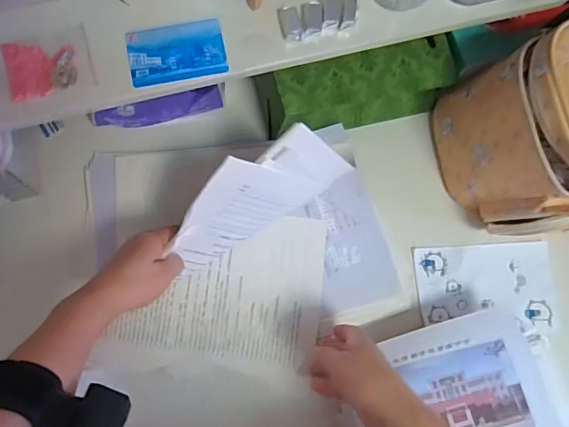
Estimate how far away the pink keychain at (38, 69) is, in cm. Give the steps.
Edge pixels: (5, 72), (77, 72)
True size ≈ 6.3 cm
Apparent size = 77 − 5 = 72 px
Focal length ≈ 500 px
Distance = focal length × true size / apparent size = 500 × 6.3 / 72 = 43.8 cm
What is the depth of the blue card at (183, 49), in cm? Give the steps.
Edge pixels: (128, 62), (225, 45)
True size ≈ 8.8 cm
Apparent size = √((225 − 128)² + (62 − 45)²) = 98 px
Distance = focal length × true size / apparent size = 500 × 8.8 / 98 = 44.9 cm
